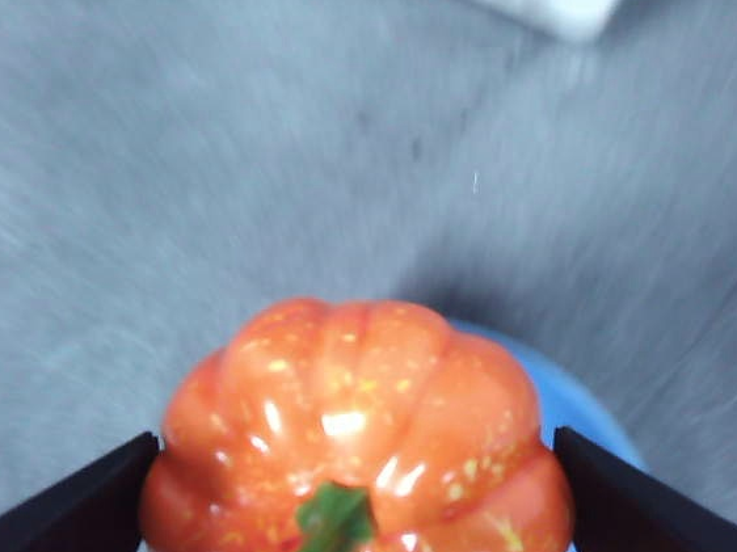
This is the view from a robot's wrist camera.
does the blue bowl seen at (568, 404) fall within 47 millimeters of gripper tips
No
